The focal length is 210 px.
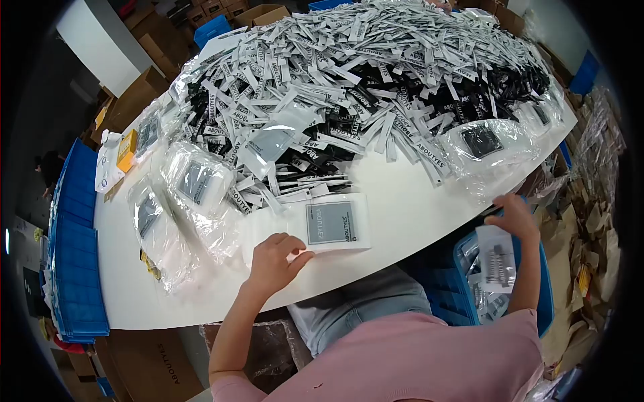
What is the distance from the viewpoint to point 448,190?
0.423 metres

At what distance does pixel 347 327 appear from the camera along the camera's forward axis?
409 millimetres

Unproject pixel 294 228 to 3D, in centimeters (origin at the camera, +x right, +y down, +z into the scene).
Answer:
(-5.0, 6.0, 42.2)

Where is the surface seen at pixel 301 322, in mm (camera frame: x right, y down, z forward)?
(-51, 355, 517)

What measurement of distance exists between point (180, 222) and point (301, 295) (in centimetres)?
38.3

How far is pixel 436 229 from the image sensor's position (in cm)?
40.6

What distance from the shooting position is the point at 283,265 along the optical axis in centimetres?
30.4

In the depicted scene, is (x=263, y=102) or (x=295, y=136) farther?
(x=263, y=102)

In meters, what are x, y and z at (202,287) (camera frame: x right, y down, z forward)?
(-0.305, 0.231, 0.443)

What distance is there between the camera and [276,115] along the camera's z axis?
0.481 m

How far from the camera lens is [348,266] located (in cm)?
40.8

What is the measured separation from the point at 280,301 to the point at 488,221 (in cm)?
49.0

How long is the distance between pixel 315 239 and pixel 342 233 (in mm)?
55

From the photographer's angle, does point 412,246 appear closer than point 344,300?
Yes

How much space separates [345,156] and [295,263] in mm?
286

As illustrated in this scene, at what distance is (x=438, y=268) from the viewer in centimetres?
60.8

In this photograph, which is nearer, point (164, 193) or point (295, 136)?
point (295, 136)

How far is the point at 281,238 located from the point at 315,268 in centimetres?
12.4

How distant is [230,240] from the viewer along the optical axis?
1.396 ft

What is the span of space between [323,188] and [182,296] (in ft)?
1.608

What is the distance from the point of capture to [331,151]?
0.460 m
